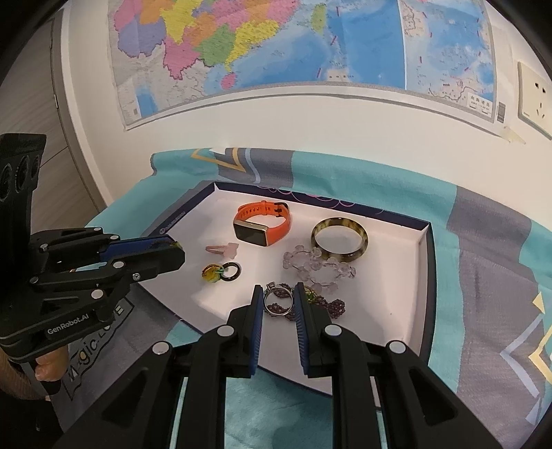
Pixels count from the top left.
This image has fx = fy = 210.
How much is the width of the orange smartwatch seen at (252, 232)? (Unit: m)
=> 0.063 m
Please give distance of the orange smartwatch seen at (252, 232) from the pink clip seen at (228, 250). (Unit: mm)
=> 32 mm
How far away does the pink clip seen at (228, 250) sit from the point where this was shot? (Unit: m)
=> 0.225 m
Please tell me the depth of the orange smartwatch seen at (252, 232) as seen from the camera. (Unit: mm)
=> 223 mm
